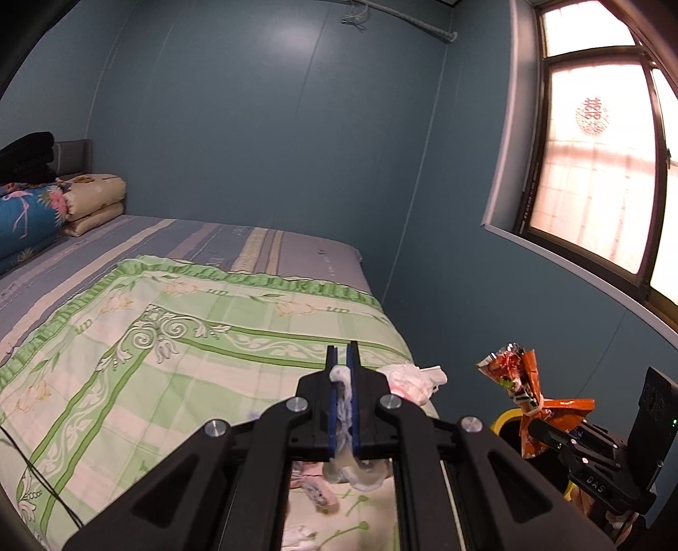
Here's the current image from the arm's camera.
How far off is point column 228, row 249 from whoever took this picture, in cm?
Point column 228, row 249 sits about 116.1 cm away.
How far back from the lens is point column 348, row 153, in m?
About 1.480 m from the camera.
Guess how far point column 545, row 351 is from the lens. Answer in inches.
Close to 21.3 in.
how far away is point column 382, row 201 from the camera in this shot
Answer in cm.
It's 163.0 cm away.
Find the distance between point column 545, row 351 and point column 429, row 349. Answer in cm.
Around 68.0 cm.
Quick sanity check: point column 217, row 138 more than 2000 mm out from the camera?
no
